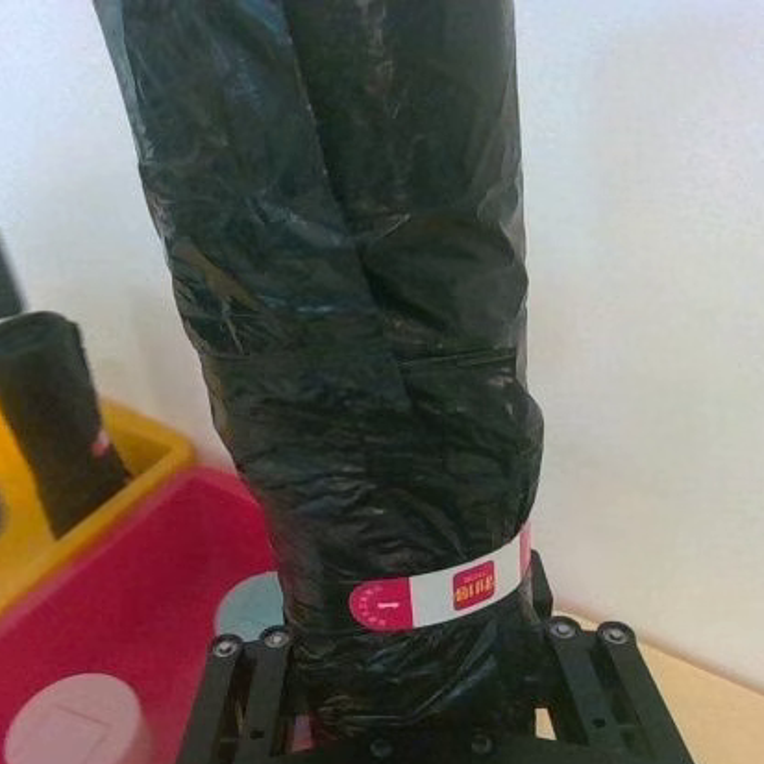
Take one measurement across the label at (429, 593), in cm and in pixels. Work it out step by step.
Physical size ≈ 3.1 cm
Opposite edges: (355, 619), (528, 559)
Apparent size = √((528 - 355)² + (619 - 559)²) = 183 px
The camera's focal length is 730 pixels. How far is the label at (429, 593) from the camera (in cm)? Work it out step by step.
Depth = focal length · physical size / apparent size = 730 · 3.1 / 183 = 12.4 cm
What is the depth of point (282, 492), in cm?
10.5
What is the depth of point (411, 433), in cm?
9.9
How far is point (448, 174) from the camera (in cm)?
8.6
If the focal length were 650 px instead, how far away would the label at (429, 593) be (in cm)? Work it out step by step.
Depth = focal length · physical size / apparent size = 650 · 3.1 / 183 = 11.0 cm
